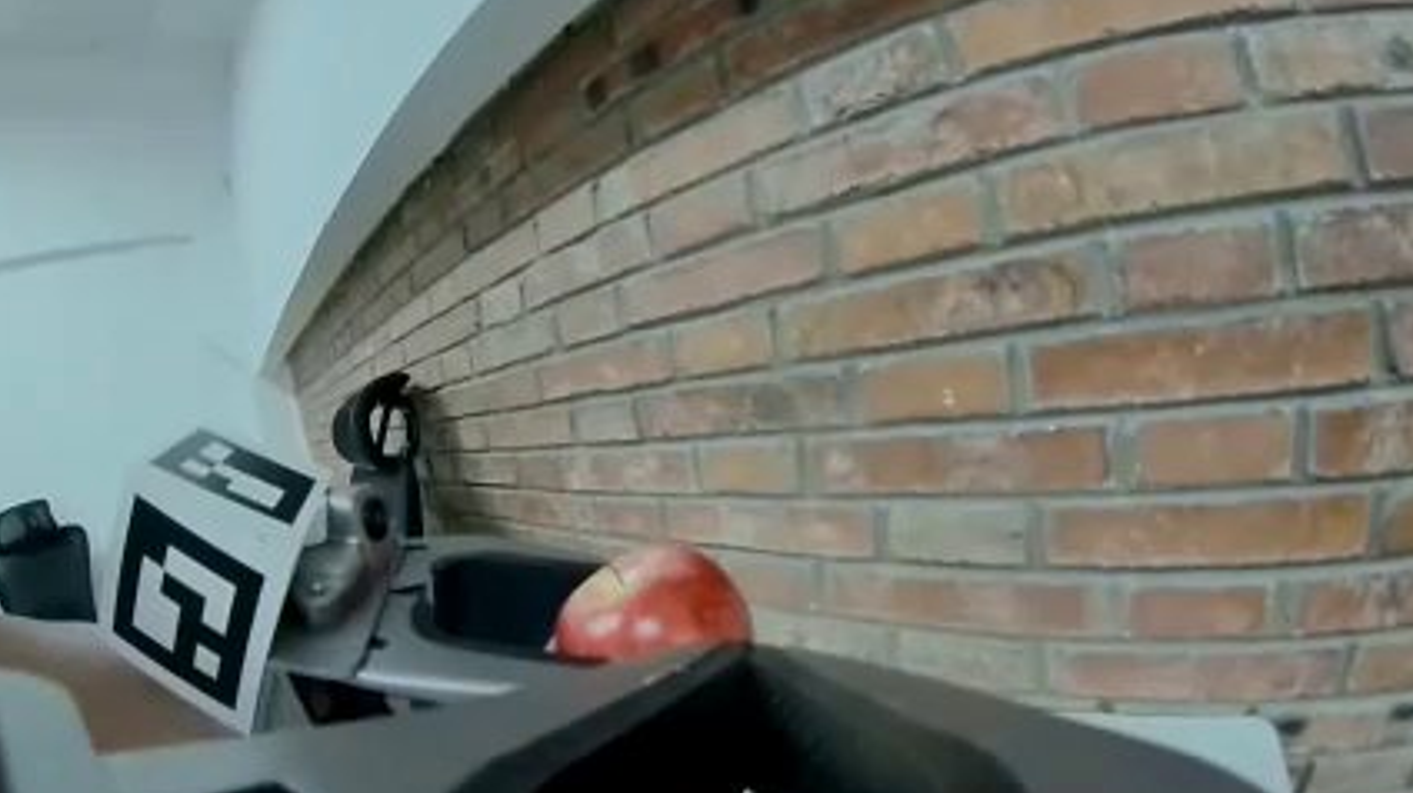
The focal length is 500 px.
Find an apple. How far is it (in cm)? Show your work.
Location: (661, 598)
Endpoints: (560, 615), (735, 589)
Size in the image = sqrt((735 - 560)^2 + (615 - 589)^2) = 177 px
Physical size: about 7.0 cm
Distance from the camera = focal length * physical size / size in the image = 500 * 7.0 / 177 = 19.8 cm
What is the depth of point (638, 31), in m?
0.41
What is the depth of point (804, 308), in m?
0.39
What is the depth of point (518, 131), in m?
0.53
